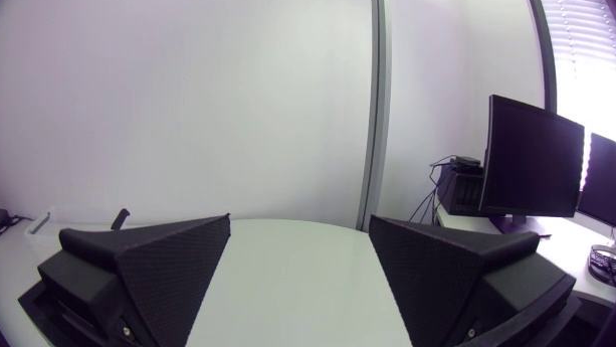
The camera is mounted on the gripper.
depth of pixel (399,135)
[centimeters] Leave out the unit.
110.9

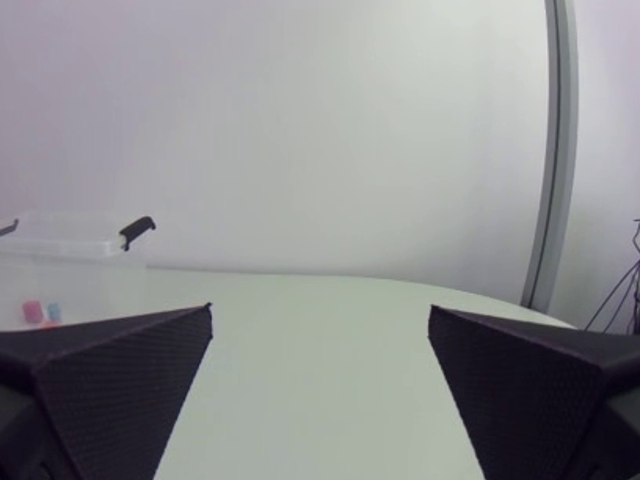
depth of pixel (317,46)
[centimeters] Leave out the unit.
68.4

